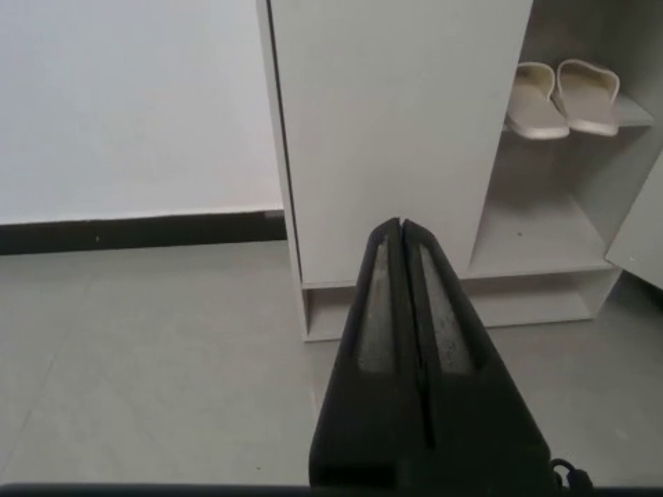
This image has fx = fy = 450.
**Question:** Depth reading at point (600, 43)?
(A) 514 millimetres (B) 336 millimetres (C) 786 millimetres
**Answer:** C

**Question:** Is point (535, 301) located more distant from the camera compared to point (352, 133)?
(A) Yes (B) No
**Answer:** A

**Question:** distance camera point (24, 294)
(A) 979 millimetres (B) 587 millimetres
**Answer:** A

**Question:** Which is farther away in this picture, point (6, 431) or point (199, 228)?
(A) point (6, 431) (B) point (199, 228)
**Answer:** B

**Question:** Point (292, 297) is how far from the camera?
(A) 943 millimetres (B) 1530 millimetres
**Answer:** A

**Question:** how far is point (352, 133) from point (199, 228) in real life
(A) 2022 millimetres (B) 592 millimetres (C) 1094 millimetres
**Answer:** B

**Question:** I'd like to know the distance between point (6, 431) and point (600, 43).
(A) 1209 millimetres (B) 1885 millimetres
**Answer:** A

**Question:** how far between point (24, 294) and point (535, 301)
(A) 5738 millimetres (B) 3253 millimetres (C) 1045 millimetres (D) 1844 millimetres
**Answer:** C

